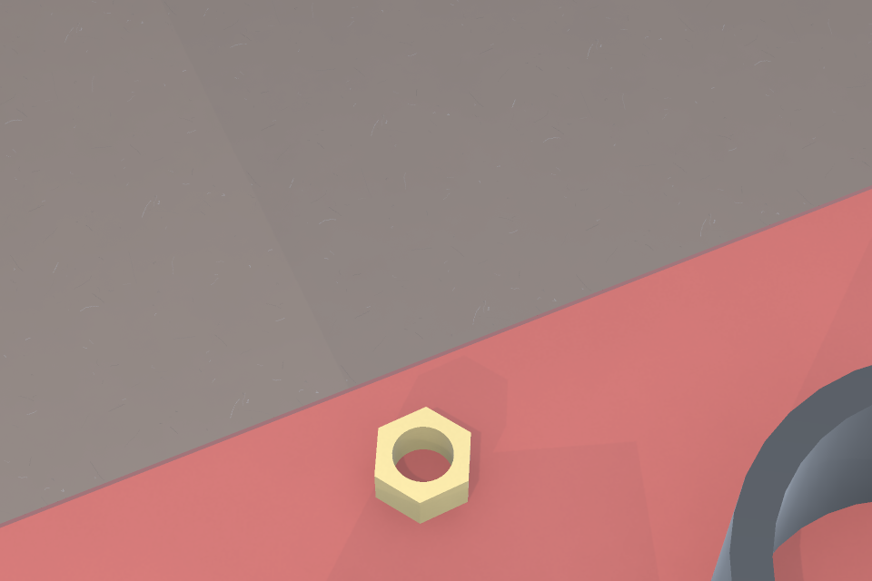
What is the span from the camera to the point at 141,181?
1.50 m

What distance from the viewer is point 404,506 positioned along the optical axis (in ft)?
1.21

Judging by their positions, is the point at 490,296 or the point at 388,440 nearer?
the point at 388,440

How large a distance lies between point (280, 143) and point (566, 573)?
118.2 centimetres

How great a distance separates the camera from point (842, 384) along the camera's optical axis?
333 mm

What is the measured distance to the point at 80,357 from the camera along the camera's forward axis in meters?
1.41

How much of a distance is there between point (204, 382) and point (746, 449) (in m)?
1.05

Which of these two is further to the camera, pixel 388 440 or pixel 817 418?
pixel 388 440

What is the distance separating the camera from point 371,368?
140.4cm

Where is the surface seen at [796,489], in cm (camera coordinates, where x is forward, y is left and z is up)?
(33.9, -6.8, -3.8)

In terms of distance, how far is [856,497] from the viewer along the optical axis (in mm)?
369

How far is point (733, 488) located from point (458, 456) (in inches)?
2.31

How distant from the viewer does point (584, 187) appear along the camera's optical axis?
4.912 ft

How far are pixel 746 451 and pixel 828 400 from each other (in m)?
0.05

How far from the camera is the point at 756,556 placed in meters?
0.31

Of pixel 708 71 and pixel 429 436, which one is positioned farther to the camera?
pixel 708 71

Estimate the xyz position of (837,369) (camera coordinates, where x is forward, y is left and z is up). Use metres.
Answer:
(0.390, -0.088, -0.017)
